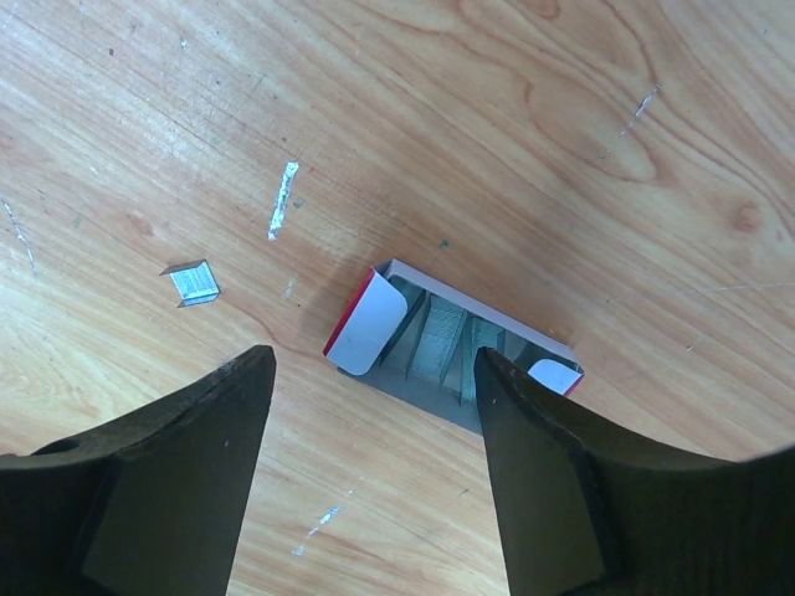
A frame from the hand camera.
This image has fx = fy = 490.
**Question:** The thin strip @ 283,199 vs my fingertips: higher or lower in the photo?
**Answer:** higher

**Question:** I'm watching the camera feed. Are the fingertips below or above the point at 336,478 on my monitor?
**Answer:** above

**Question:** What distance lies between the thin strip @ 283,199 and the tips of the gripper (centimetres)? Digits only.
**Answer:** 5.5

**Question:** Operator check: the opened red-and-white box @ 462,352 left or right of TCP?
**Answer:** right

